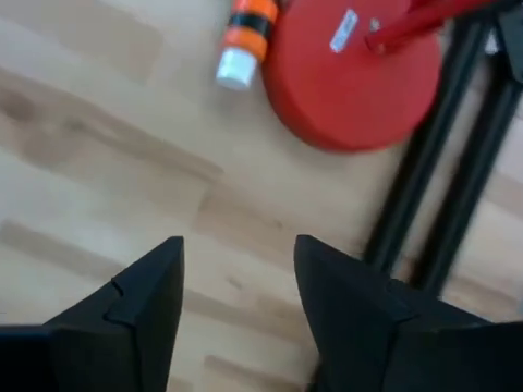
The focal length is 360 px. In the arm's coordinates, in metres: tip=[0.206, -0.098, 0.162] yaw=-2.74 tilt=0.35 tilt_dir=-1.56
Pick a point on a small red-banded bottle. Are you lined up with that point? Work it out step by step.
Small red-banded bottle: at (243, 47)
Going straight down, the gripper lands at: (196, 209)
Error right in the image ≈ 0.030 m
Error up in the image ≈ 0.119 m
Image right, in the arm's axes = (cos(yaw), sin(yaw)) = (cos(-2.74), sin(-2.74)) = (-0.920, -0.391)
Image up, in the arm's axes = (-sin(yaw), cos(yaw)) = (0.391, -0.920)
Move = error right * image right + error up * image up = 0.030 * (-0.920, -0.391) + 0.119 * (0.391, -0.920) = (0.019, -0.121) m
Target = tip + move = (0.206, -0.098) + (0.019, -0.121) = (0.225, -0.219) m
Distance to move = sqrt(0.019^2 + (-0.121)^2) = 0.122 m
Lined up (within 0.02 m)? 0.122 >= 0.02, so no
